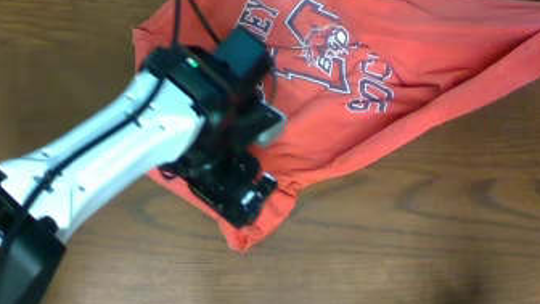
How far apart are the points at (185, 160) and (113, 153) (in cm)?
20.2
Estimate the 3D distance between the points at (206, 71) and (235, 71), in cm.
6.4
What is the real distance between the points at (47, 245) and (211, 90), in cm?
21.1
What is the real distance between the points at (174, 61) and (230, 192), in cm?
18.8
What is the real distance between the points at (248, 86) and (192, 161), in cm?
9.0
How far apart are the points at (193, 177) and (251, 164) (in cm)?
6.0
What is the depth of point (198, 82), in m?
0.593
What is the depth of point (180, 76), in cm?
59.1
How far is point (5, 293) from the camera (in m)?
0.431
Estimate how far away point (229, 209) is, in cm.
74.3
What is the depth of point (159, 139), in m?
0.545
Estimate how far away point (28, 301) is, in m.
0.456
